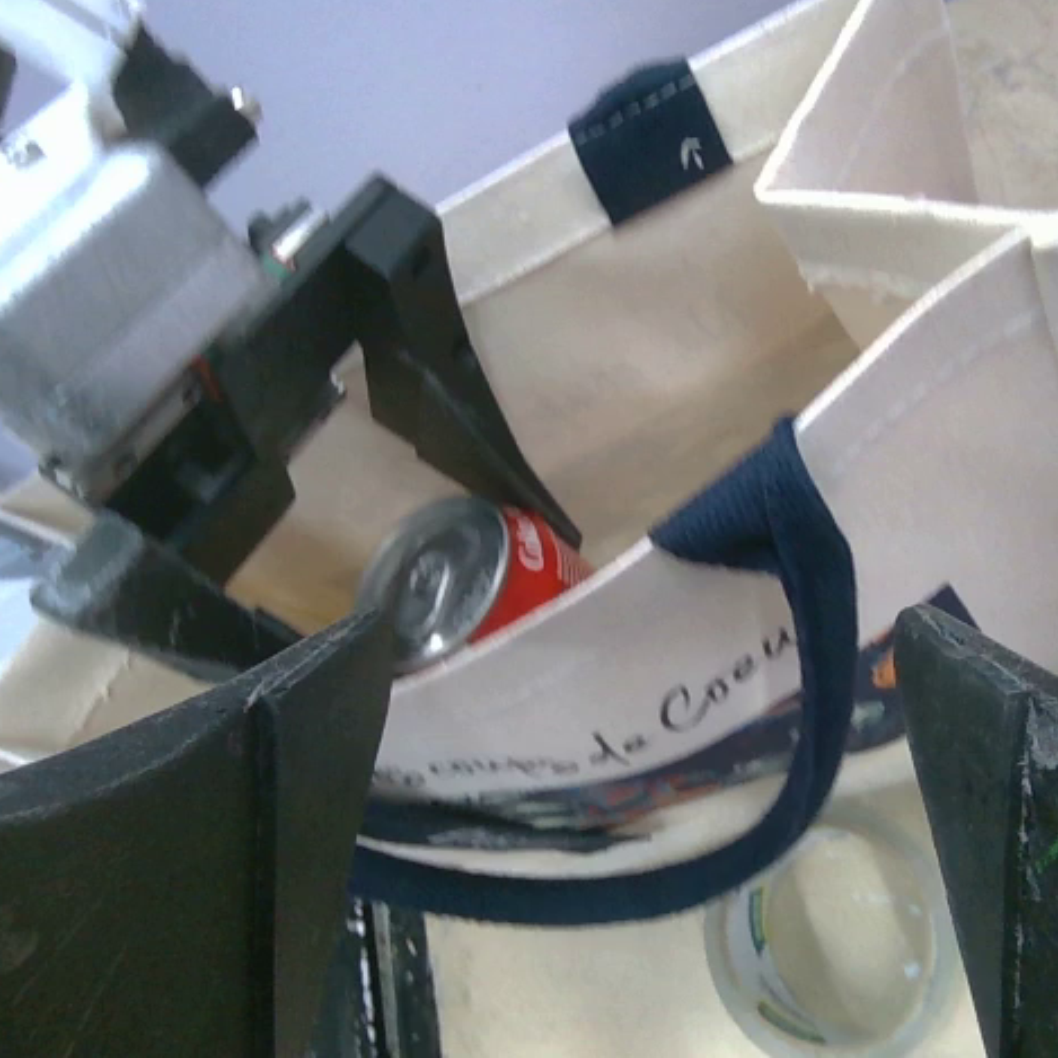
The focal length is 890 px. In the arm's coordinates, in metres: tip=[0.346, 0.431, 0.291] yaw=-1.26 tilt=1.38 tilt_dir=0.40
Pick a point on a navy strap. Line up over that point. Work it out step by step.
Navy strap: pixel (761, 517)
Where the gripper would land: (775, 719)
Gap right in the picture ≈ 0.019 m
Gap up in the picture ≈ 0.020 m
Picture right, in the arm's axes = (cos(yaw), sin(yaw)) = (cos(-1.26), sin(-1.26)) = (0.306, -0.952)
Picture up, in the arm's axes = (-sin(yaw), cos(yaw)) = (0.952, 0.306)
Move = gap right × picture right + gap up × picture up = 0.019 × (0.306, -0.952) + 0.020 × (0.952, 0.306) = (0.025, -0.012) m
Goal = tip + move = (0.346, 0.431) + (0.025, -0.012) = (0.371, 0.419) m
Distance to move = √(0.025² + (-0.012)²) = 0.028 m
Lined up before moving (within 0.02 m)? 0.028 ≥ 0.02, so no
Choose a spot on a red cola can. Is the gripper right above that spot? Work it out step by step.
Red cola can: pixel (465, 567)
Where the gripper would land: (775, 719)
Gap right in the picture ≈ -0.080 m
Gap up in the picture ≈ 0.047 m
Picture right, in the arm's axes = (cos(yaw), sin(yaw)) = (cos(-1.26), sin(-1.26)) = (0.306, -0.952)
Picture up, in the arm's axes = (-sin(yaw), cos(yaw)) = (0.952, 0.306)
Move = gap right × picture right + gap up × picture up = -0.080 × (0.306, -0.952) + 0.047 × (0.952, 0.306) = (0.020, 0.091) m
Goal = tip + move = (0.346, 0.431) + (0.020, 0.091) = (0.366, 0.522) m
Distance to move = √(0.020² + 0.091²) = 0.093 m
Lined up (within 0.02 m)? 0.093 ≥ 0.02, so no
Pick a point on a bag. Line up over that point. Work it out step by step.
Bag: pixel (756, 240)
Where the gripper would land: (775, 719)
Gap right in the picture ≈ 0.004 m
Gap up in the picture ≈ 0.148 m
Picture right, in the arm's axes = (cos(yaw), sin(yaw)) = (cos(-1.26), sin(-1.26)) = (0.306, -0.952)
Picture up, in the arm's axes = (-sin(yaw), cos(yaw)) = (0.952, 0.306)
Move = gap right × picture right + gap up × picture up = 0.004 × (0.306, -0.952) + 0.148 × (0.952, 0.306) = (0.142, 0.041) m
Goal = tip + move = (0.346, 0.431) + (0.142, 0.041) = (0.488, 0.472) m
Distance to move = √(0.142² + 0.041²) = 0.148 m
Lined up before moving (within 0.02 m)? 0.148 ≥ 0.02, so no
